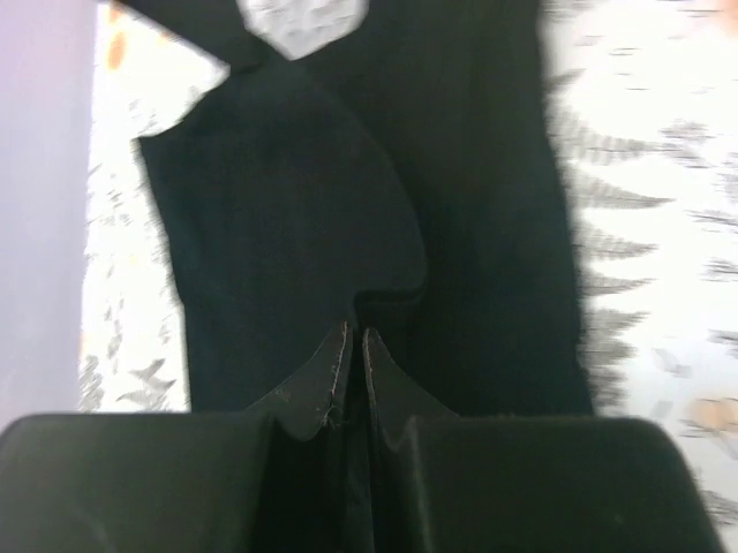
Q: Checking: how far is pixel (480,353) from my camera right now?
A: 19.1 cm
Q: Checking: how far is pixel (535,434) from my camera right now?
A: 3.2 cm
Q: Checking: how far is pixel (708,177) from my camera right now?
A: 16.2 cm
Q: Checking: how far is pixel (127,401) from my camera right now?
A: 34.4 cm
Q: Checking: how far is pixel (623,32) from my camera right now?
A: 18.0 cm
